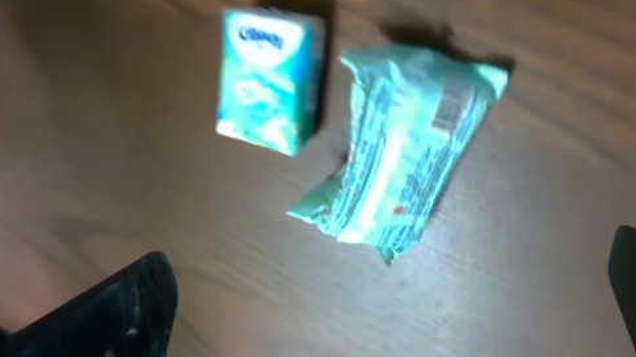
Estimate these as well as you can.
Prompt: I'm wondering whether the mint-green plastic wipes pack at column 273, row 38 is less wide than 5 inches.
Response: Yes.

